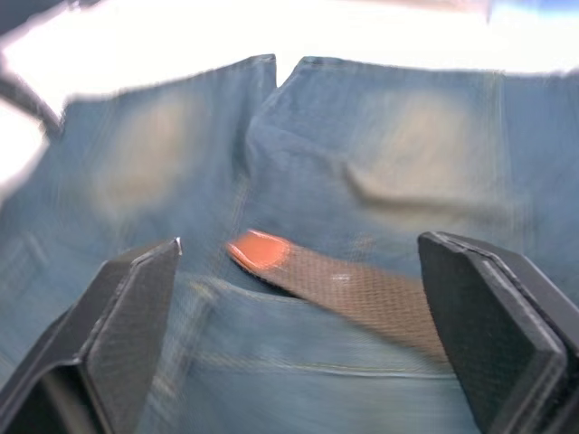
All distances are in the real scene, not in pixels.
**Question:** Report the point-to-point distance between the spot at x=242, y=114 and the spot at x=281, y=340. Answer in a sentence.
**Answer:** A straight line from the spot at x=242, y=114 to the spot at x=281, y=340 would be 268 millimeters long.

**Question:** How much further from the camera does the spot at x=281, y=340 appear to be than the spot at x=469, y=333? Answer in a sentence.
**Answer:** Subtracting the depth of the spot at x=469, y=333 from that of the spot at x=281, y=340 gives 151 millimeters.

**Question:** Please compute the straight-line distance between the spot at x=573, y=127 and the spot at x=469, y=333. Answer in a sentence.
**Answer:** The distance of the spot at x=573, y=127 from the spot at x=469, y=333 is about 312 millimeters.

